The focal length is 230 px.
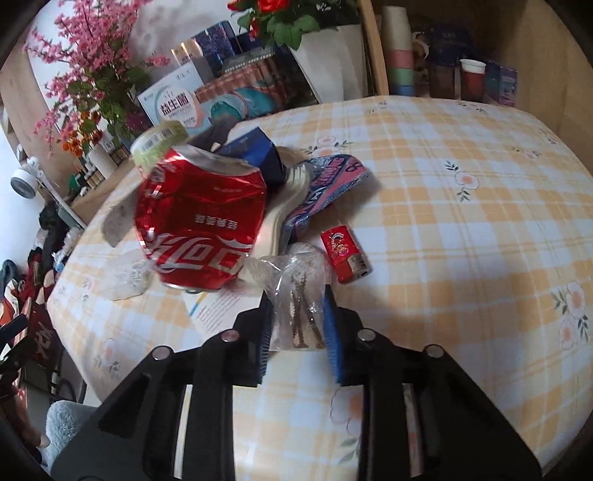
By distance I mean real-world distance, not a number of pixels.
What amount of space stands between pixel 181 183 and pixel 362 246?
143 millimetres

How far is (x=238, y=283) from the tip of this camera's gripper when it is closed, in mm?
62

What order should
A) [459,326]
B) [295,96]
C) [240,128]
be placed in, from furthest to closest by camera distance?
1. [295,96]
2. [240,128]
3. [459,326]

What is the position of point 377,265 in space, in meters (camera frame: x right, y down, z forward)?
(0.060, 0.021, 0.163)

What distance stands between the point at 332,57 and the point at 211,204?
406mm

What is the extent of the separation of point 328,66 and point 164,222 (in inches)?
17.08

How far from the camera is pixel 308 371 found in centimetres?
12.8

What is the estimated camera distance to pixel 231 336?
0.08m

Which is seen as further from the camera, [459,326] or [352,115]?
[352,115]

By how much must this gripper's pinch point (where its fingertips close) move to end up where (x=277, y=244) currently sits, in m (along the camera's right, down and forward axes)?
(-0.016, -0.031, 0.035)

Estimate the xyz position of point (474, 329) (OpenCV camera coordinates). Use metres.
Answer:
(0.118, 0.061, 0.108)

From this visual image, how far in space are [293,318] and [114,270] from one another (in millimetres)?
307

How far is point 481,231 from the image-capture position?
14.9cm

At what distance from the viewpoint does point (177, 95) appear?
20.08 inches

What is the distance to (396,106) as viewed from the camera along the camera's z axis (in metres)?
0.34

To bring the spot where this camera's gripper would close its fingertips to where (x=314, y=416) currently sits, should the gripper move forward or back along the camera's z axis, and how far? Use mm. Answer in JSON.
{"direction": "back", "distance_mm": 22}

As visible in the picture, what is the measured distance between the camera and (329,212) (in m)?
0.20

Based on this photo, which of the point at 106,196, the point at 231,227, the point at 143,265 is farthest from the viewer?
the point at 106,196

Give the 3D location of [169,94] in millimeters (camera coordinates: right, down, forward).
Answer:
(-385, -431, 507)

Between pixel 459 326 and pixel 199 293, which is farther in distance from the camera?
pixel 199 293

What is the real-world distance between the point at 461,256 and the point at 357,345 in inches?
5.09

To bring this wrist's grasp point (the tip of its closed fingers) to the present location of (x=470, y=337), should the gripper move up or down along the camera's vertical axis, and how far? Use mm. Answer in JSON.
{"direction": "down", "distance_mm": 29}

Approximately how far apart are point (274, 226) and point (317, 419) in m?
0.14

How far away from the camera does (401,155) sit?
0.24 meters

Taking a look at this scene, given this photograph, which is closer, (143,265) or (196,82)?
(143,265)

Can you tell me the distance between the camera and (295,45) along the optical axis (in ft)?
0.93

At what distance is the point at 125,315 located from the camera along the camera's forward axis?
7.77 inches
